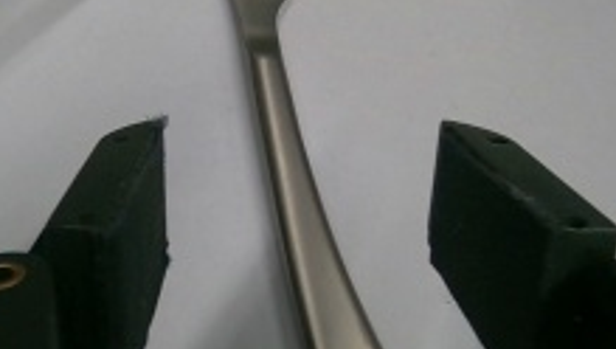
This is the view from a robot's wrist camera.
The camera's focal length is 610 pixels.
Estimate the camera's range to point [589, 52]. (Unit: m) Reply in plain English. Point [589, 52] lies at roughly 0.222 m from the camera.
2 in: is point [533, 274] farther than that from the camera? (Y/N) Y
